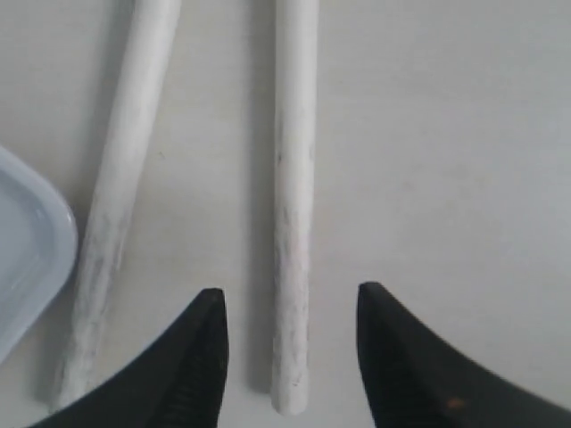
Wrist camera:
> Distance of the surface at (466, 37) from the lens? Round it.
16cm
> What's the 3D distance the surface at (466, 37) to the surface at (399, 262)? Round it.
9cm
> Find the distance between the surface at (128, 143) and the camera. Round it.
16cm
